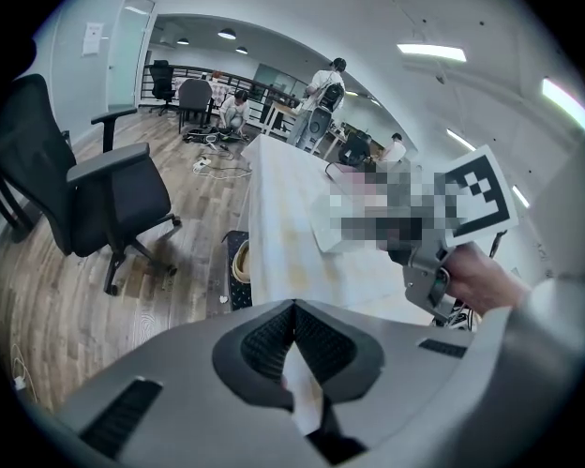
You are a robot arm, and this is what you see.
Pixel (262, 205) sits 258 mm from the camera.
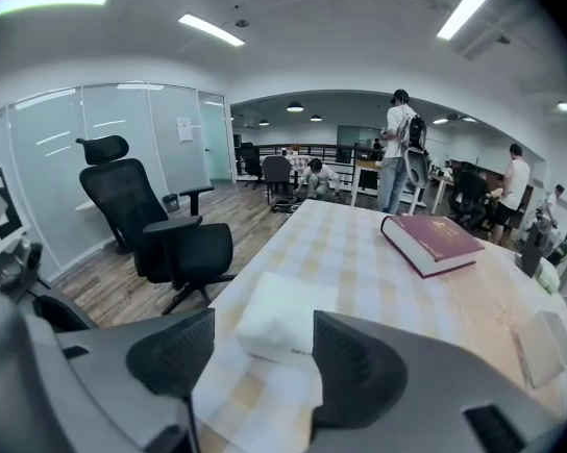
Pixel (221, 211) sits 2418 mm from the camera.
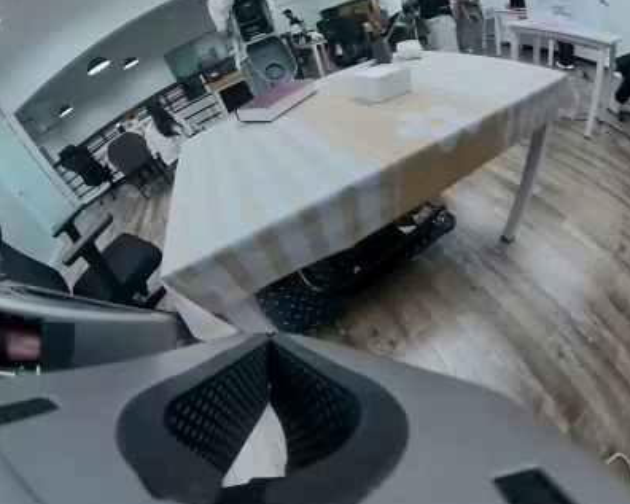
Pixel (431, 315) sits 930 mm from the camera.
